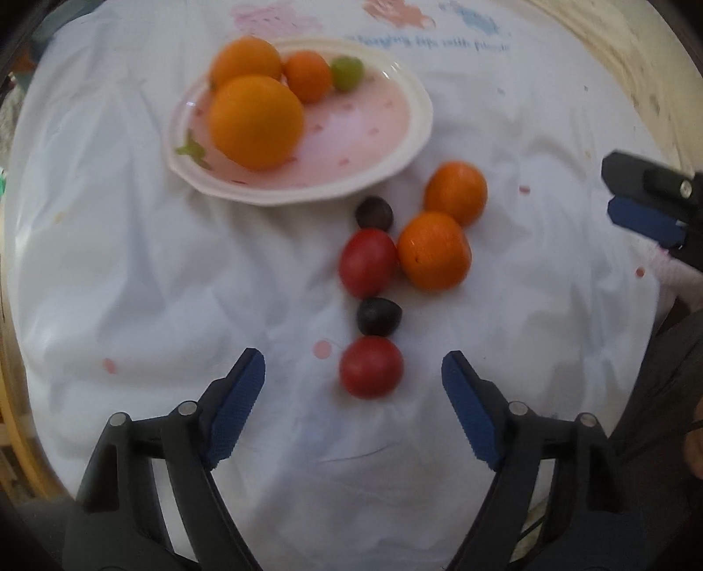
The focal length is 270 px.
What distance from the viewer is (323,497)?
0.335 feet

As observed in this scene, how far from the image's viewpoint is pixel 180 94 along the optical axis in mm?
161

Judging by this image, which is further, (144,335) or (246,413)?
(144,335)

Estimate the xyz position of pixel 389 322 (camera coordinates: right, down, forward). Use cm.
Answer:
(1.9, 2.1, 13.4)

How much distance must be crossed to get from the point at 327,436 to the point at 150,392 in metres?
0.100

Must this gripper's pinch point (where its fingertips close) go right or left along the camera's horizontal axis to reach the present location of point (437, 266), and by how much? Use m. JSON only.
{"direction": "right", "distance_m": 0.042}

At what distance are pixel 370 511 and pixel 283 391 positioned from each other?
8.1cm

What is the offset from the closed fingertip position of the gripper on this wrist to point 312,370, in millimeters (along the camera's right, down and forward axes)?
(-20, 11, 2)

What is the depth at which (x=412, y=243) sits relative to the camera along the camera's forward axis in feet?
0.438

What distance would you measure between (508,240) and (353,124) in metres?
0.142

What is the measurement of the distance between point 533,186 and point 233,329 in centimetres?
24.7

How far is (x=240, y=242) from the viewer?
143 millimetres

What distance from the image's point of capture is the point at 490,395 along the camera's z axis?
7.6 cm

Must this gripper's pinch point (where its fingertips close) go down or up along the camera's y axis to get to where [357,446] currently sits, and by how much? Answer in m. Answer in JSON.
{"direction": "down", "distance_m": 0.047}

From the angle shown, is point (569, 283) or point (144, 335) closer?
point (144, 335)

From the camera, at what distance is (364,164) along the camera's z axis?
0.545ft

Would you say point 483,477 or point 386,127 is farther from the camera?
point 386,127

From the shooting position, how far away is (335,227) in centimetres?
15.8

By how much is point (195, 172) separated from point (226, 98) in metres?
0.048

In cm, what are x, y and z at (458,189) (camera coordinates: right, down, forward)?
(6.1, -5.3, 14.1)

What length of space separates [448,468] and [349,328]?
0.097m

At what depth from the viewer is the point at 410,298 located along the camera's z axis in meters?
0.149

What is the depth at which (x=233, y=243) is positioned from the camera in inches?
5.58

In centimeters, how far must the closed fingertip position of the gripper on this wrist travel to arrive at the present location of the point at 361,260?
4.6

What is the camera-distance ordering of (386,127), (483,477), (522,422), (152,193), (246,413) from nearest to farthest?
(522,422) < (246,413) < (483,477) < (152,193) < (386,127)

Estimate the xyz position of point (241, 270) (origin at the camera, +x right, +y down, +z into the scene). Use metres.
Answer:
(-0.061, -0.006, 0.141)

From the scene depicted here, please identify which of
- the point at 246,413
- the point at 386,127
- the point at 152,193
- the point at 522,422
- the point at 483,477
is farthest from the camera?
the point at 386,127
